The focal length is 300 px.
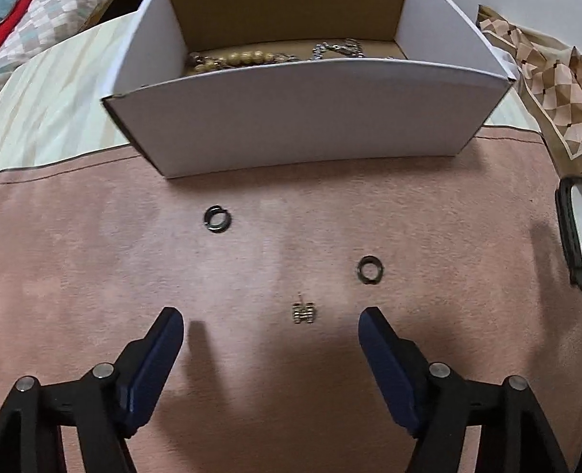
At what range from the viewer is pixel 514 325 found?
0.129 meters

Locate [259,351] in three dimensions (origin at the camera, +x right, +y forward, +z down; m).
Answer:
(-0.014, 0.128, 0.053)

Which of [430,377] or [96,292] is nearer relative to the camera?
[430,377]

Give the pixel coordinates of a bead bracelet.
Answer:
[238,60]

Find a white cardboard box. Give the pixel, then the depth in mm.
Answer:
(306, 132), 129 mm

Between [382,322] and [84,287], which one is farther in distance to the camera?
[84,287]

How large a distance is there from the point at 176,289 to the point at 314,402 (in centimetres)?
8.6

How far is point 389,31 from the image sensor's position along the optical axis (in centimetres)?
18.3

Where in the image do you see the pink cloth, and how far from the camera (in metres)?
(123, 266), 0.139 metres

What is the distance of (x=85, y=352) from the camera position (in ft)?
0.404

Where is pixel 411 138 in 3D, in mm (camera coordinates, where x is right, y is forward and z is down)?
(65, 141, -51)

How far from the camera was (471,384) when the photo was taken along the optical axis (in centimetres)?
6.9

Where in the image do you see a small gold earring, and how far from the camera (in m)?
[304,312], 0.133 m

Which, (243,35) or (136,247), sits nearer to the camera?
(136,247)

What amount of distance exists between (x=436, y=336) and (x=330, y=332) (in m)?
0.055

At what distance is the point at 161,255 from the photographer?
14.1 centimetres

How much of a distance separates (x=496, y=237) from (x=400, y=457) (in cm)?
13.2

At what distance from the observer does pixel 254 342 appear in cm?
12.9

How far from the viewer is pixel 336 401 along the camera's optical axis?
12.0 cm

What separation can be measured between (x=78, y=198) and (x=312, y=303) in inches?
6.14

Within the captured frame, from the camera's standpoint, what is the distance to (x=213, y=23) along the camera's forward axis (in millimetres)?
164
